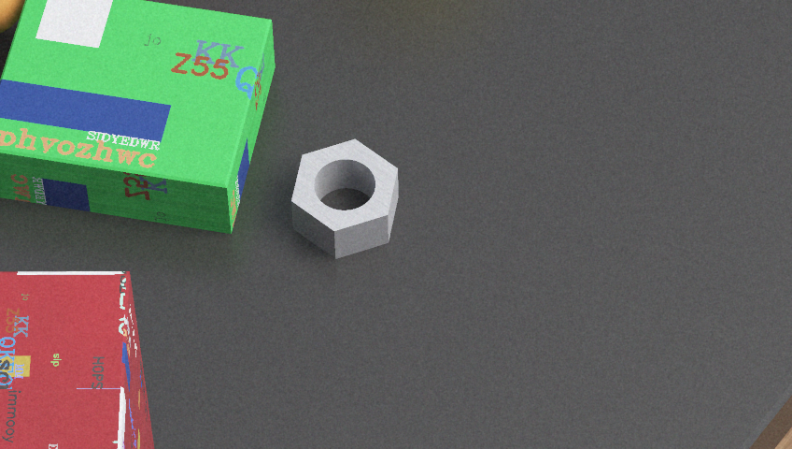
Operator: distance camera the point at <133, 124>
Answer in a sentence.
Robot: I'd say 44.8 in.
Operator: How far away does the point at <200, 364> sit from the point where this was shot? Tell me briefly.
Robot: Roughly 44.1 in.
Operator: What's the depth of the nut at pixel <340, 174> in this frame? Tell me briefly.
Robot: Around 45.3 in.
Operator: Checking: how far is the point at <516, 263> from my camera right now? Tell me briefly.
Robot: 44.9 in or so.
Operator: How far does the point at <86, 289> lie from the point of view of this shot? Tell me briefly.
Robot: 38.6 in or so.
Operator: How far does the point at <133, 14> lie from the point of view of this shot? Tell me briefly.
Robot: 45.8 in or so.
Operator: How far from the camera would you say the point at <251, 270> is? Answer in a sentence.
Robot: I'd estimate 44.9 in.
